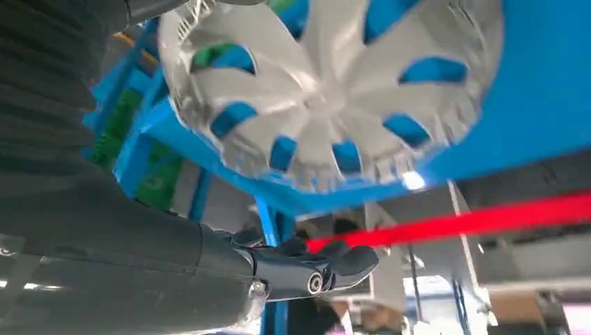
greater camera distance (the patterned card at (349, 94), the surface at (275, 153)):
Can't see any patterned card
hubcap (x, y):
(327, 91)
